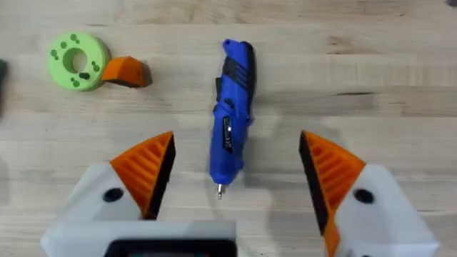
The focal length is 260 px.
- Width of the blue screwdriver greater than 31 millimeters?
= yes
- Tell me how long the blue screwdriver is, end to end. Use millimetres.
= 220
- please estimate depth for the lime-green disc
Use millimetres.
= 385
